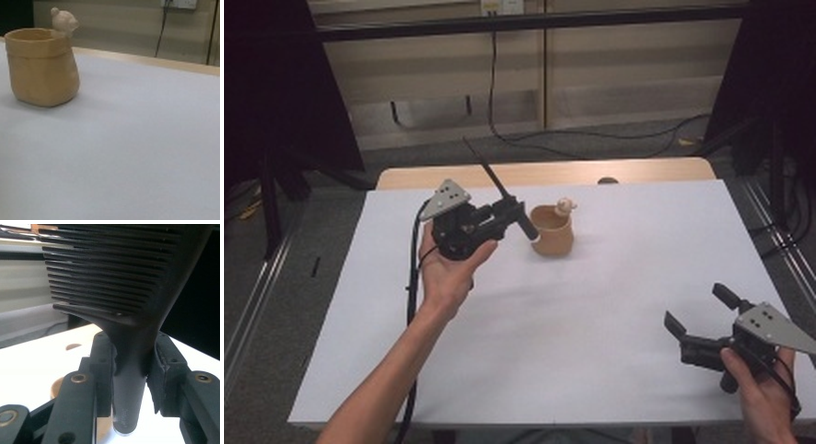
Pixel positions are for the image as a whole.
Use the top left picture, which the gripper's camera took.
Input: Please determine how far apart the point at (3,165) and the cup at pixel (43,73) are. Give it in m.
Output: ~0.115 metres.
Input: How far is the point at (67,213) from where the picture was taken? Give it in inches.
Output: ~7.9 inches.
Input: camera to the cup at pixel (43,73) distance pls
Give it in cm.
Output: ~31.8 centimetres.
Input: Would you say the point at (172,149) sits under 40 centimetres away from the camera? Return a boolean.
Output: True
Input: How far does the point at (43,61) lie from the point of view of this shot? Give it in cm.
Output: ~31.4 centimetres.
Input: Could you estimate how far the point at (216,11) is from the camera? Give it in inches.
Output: ~54.4 inches.
